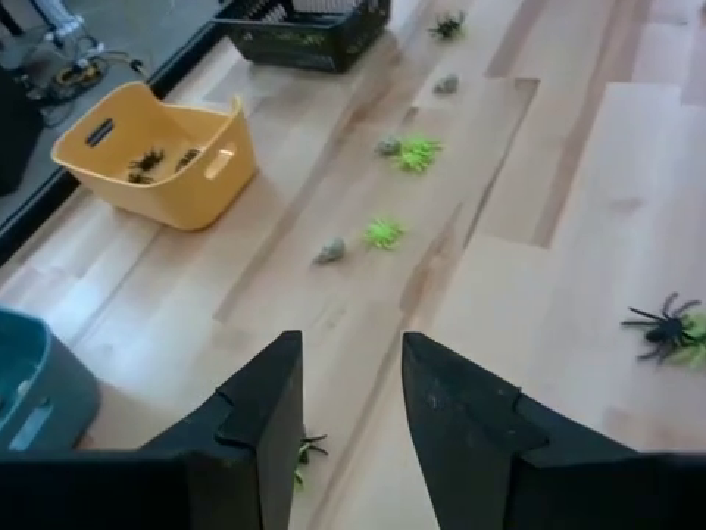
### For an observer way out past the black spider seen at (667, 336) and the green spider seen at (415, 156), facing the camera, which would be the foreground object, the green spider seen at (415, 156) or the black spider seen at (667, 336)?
the green spider

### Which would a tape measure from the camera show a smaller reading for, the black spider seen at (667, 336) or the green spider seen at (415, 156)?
the black spider

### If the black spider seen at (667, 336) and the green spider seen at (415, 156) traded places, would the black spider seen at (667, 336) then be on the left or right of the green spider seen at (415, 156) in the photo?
left

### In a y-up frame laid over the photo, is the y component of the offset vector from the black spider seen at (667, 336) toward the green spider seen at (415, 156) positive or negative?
positive

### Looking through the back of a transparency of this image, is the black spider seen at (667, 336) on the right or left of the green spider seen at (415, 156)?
left

